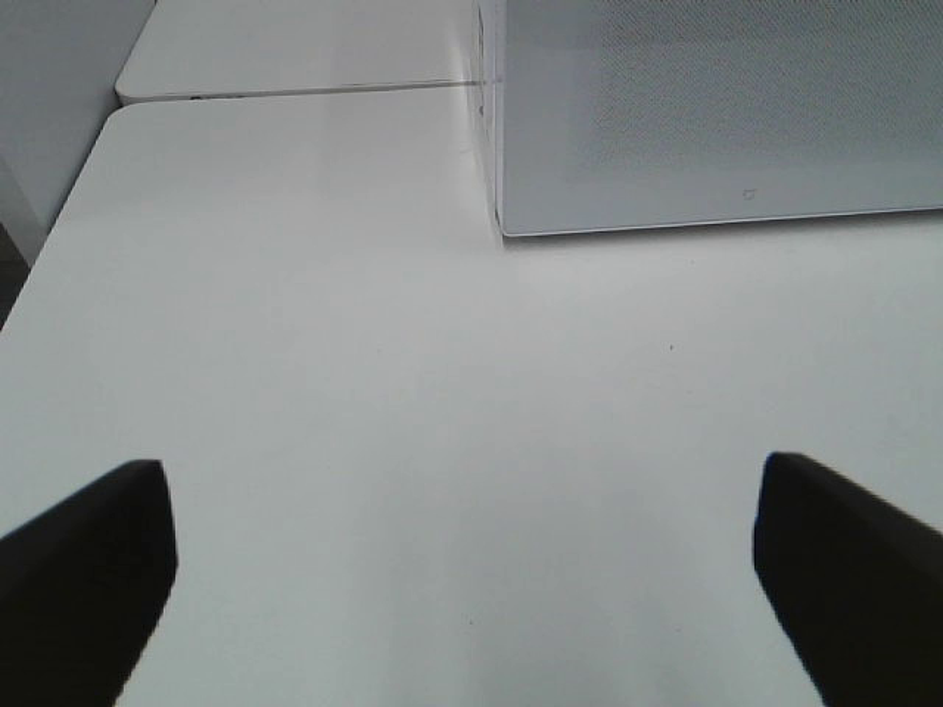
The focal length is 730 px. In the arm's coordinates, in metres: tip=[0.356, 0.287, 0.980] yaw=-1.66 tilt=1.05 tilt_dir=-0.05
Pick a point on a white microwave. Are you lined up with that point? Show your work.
White microwave: pixel (707, 120)
Going straight down, the gripper lands: below the picture
Gap right in the picture ≈ 0.144 m
Gap up in the picture ≈ 0.335 m
Picture right, in the arm's axes = (cos(yaw), sin(yaw)) = (cos(-1.66), sin(-1.66)) = (-0.089, -0.996)
Picture up, in the arm's axes = (-sin(yaw), cos(yaw)) = (0.996, -0.089)
Move = gap right × picture right + gap up × picture up = 0.144 × (-0.089, -0.996) + 0.335 × (0.996, -0.089) = (0.321, -0.173) m
Target = tip + move = (0.356, 0.287) + (0.321, -0.173) = (0.677, 0.114) m
Length of the move = √(0.321² + (-0.173)²) = 0.365 m
Lined up (within 0.02 m)? 0.365 ≥ 0.02, so no
